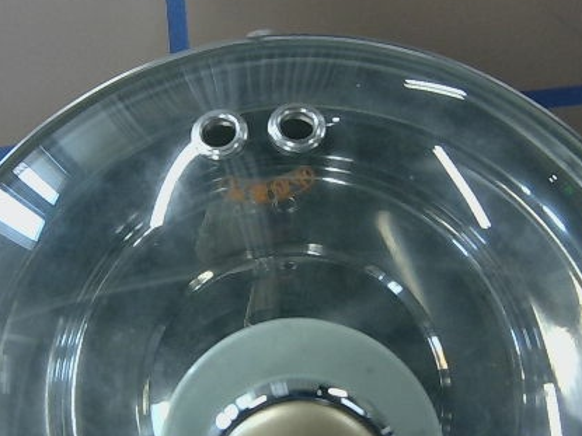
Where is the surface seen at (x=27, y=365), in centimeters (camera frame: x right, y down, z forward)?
(-8.1, 4.5, 19.3)

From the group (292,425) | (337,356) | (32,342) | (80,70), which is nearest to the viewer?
(292,425)

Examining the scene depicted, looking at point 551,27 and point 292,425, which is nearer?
point 292,425

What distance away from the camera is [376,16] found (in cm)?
34.1

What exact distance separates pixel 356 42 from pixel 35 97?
0.207m

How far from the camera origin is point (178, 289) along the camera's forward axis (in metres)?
0.205

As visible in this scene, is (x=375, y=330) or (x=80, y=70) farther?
(x=80, y=70)

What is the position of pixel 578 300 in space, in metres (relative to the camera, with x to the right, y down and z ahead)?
(0.084, 0.024, 0.194)

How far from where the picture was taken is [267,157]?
0.671 feet

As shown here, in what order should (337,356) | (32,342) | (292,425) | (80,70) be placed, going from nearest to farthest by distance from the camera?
1. (292,425)
2. (337,356)
3. (32,342)
4. (80,70)

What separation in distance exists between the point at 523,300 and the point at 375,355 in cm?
6.2

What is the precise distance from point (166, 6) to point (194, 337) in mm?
205

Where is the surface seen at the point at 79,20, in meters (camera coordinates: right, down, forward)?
(-0.111, -0.104, 0.339)

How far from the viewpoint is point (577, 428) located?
196mm

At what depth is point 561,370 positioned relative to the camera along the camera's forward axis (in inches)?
7.77

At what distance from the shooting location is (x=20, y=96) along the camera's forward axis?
1.097 feet

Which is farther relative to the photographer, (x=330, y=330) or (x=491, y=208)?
(x=491, y=208)

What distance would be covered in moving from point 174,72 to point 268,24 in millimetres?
155

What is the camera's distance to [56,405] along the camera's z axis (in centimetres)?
19.5

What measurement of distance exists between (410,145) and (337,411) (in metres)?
0.095

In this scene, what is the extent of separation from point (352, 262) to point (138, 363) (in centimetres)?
7.5

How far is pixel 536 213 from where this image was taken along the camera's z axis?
196 mm

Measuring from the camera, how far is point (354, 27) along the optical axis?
0.340 metres
